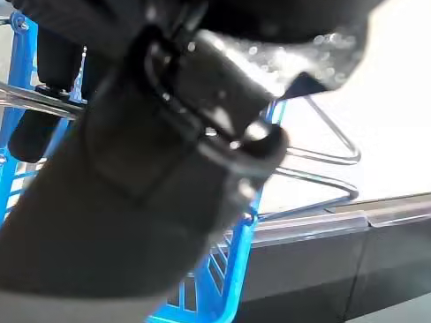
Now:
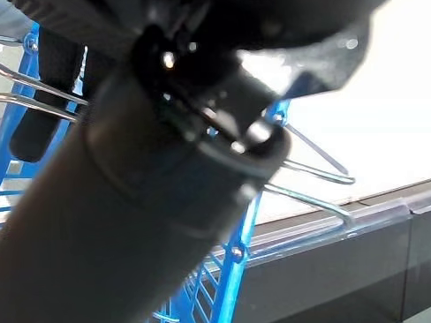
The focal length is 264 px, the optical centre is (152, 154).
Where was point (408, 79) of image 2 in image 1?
[390, 100]
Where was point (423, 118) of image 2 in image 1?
[398, 139]
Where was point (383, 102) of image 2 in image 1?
[362, 119]
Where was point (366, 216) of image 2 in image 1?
[325, 222]
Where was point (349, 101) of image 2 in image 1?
[329, 112]
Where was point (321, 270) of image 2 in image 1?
[274, 265]
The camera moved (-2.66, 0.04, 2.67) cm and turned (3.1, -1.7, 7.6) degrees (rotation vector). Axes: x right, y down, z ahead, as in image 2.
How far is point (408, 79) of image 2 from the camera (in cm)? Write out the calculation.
Match in image 1: (390, 100)
Lens distortion: too large to triangulate
Depth ≈ 79.5 cm
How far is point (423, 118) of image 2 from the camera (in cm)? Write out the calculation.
Match in image 1: (398, 139)
Lens distortion: too large to triangulate
Depth ≈ 83.8 cm
